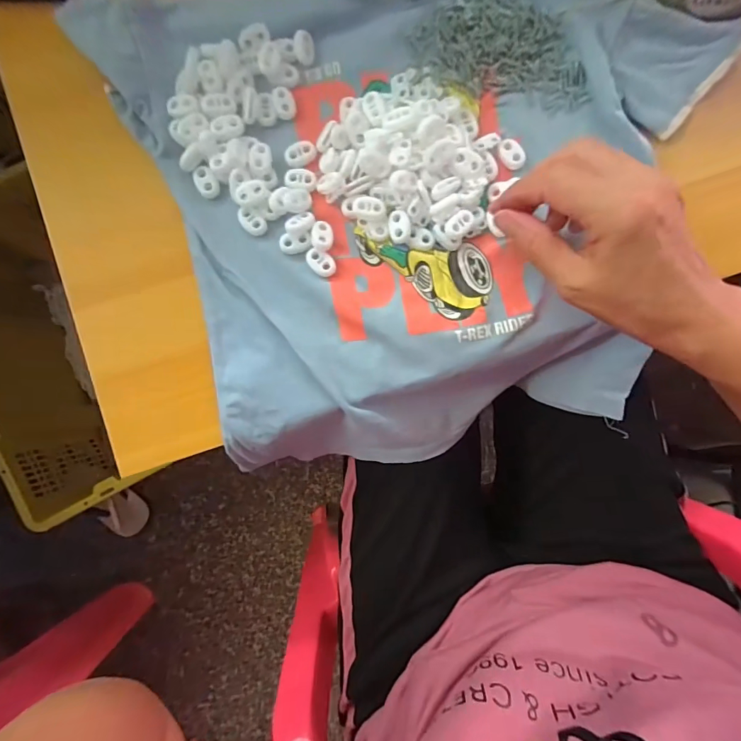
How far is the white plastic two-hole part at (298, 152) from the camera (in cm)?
29.0
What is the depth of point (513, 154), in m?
0.290
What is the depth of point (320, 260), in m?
0.283
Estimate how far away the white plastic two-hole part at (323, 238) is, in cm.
28.6
